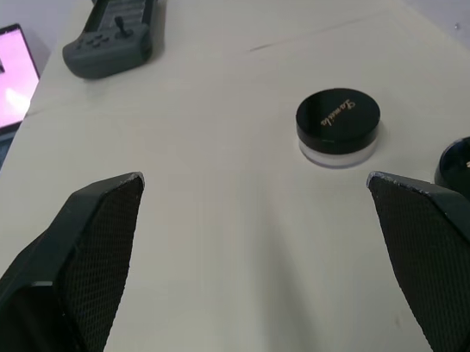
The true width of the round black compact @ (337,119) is 4.9 cm.
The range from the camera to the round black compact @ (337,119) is 21.8 cm.
